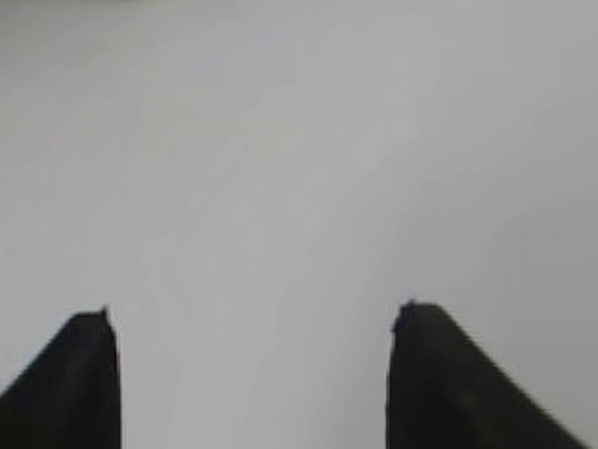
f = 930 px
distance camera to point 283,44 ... 37 centimeters.
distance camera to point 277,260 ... 33 centimeters.
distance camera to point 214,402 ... 32 centimeters.
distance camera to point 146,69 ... 37 centimeters.
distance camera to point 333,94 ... 36 centimeters.
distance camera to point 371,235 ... 34 centimeters.
